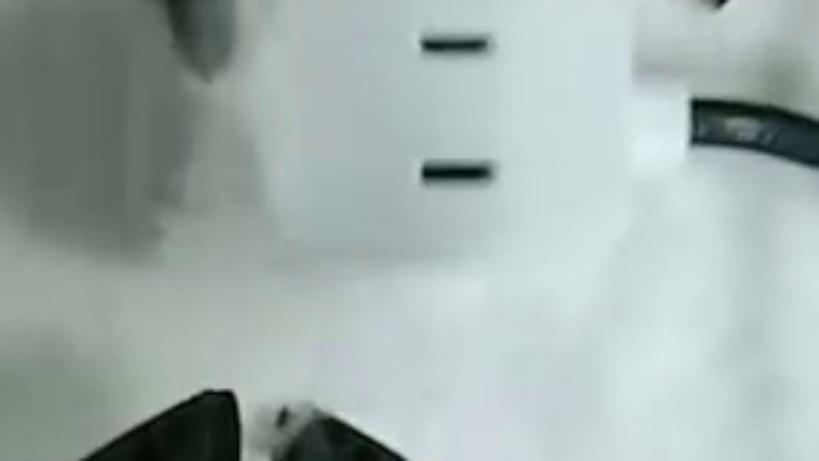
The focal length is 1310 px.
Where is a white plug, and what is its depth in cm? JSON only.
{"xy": [436, 113], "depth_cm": 13.6}
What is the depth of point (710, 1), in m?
0.15
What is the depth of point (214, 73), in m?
0.14
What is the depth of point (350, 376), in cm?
14.4
